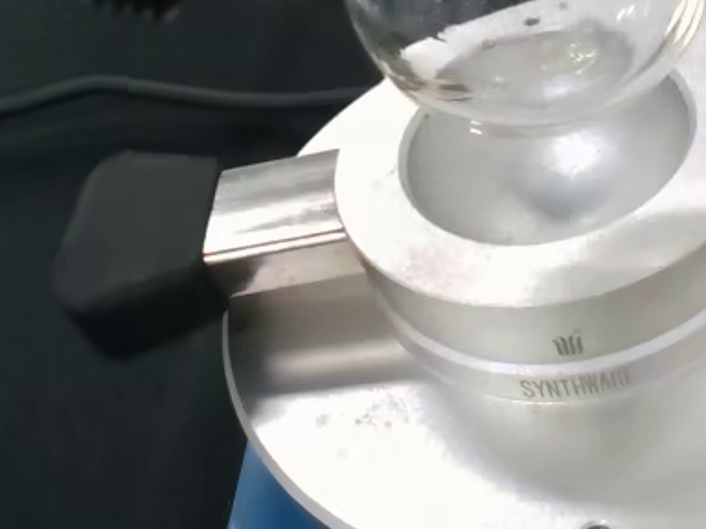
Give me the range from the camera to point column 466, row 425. 19.7 centimetres
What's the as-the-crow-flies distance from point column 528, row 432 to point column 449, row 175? 5.0 centimetres
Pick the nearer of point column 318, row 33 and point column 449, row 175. point column 449, row 175
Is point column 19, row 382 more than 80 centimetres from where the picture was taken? no
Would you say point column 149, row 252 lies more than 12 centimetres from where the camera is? yes
